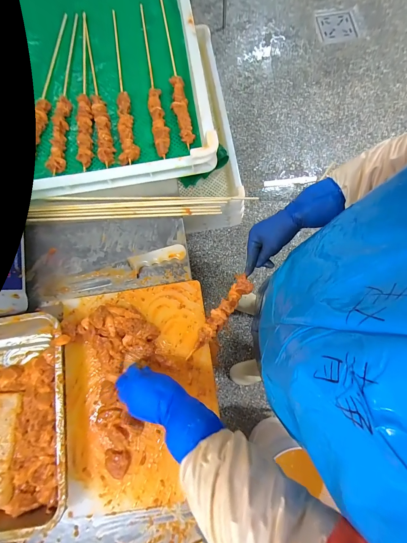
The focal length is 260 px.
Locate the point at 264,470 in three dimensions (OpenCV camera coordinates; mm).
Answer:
(71, 235, 307)

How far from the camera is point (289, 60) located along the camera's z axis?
165.1 centimetres

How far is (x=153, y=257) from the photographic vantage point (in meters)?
0.541

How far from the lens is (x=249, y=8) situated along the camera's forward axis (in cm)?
166.9

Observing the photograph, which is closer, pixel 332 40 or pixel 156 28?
pixel 156 28

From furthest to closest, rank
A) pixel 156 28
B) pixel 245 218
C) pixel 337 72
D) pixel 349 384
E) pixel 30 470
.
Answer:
pixel 337 72, pixel 245 218, pixel 156 28, pixel 30 470, pixel 349 384

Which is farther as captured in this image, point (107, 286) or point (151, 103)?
point (151, 103)

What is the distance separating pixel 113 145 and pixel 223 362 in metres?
1.042

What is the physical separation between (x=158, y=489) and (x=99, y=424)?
0.149 metres

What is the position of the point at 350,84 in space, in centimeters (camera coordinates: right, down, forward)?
(91.2, -115.9, 162.2)

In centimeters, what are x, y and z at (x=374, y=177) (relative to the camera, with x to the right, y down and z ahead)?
(24.5, -13.5, 37.3)

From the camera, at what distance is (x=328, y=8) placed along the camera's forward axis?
5.886ft

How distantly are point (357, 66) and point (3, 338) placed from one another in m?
2.300

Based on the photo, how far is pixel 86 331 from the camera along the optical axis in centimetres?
49.6

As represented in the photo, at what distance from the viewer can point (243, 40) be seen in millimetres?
1648

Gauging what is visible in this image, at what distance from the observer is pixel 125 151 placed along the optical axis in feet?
1.919

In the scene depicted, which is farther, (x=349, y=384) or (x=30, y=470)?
(x=30, y=470)

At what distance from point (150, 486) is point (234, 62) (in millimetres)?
2079

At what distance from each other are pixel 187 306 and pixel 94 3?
2.637 feet

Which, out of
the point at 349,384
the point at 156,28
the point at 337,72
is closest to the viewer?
the point at 349,384

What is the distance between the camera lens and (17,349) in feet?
1.721

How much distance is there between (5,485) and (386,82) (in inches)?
97.56

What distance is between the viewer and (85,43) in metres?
0.660
